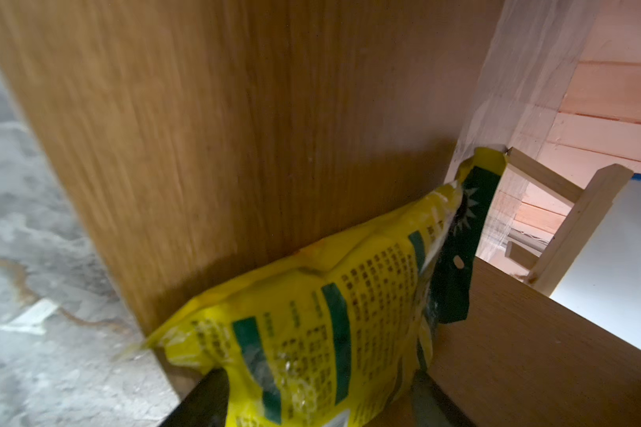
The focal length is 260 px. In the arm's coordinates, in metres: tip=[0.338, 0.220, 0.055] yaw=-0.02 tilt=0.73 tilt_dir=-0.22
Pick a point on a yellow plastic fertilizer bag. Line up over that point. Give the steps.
Yellow plastic fertilizer bag: pixel (314, 329)
Where the gripper would land: (322, 384)
Gap right in the image ≈ -0.004 m
Gap up in the image ≈ 0.032 m
Image right, in the arm's axes = (cos(yaw), sin(yaw)) = (cos(-0.02), sin(-0.02)) = (1.000, -0.020)
Image up, in the arm's axes = (-sin(yaw), cos(yaw)) = (0.020, 1.000)
Move = gap right × image right + gap up × image up = -0.004 × (1.000, -0.020) + 0.032 × (0.020, 1.000) = (-0.003, 0.032) m
Target = tip + move = (0.338, 0.220) + (-0.003, 0.032) = (0.335, 0.252) m
Distance to move = √((-0.003)² + 0.032²) = 0.032 m
Lined up before the move (within 0.02 m)? 0.032 ≥ 0.02, so no
